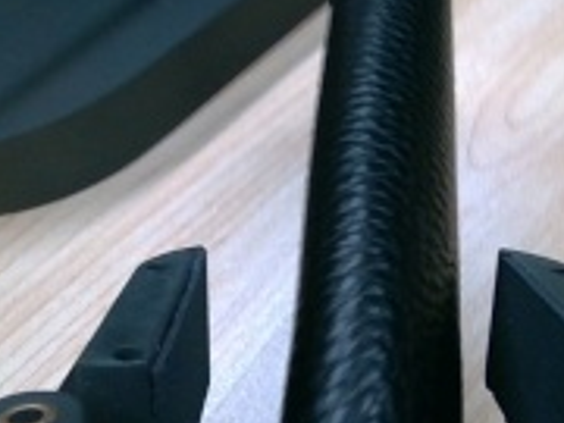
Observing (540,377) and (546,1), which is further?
(546,1)

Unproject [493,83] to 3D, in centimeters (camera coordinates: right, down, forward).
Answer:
(7.1, -4.3, 23.2)

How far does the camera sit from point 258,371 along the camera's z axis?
0.176 meters

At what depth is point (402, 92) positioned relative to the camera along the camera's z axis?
99 millimetres

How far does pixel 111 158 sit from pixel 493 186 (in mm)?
121

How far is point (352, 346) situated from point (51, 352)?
136mm

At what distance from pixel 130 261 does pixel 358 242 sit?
0.439 feet

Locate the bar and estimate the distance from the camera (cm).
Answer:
[371,202], 8.7 cm

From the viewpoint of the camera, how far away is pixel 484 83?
23.3cm

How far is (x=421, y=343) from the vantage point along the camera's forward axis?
0.078m

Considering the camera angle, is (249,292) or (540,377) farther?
(249,292)

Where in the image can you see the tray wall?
(14, 170)

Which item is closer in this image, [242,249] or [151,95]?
[242,249]

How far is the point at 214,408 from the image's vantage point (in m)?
0.171

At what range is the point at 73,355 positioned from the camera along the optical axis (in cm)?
18.6

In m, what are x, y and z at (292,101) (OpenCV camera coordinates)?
(0.004, -0.038, 0.241)

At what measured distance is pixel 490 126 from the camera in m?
0.219

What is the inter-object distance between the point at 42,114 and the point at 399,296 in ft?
0.681

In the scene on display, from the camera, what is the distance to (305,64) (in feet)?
0.827
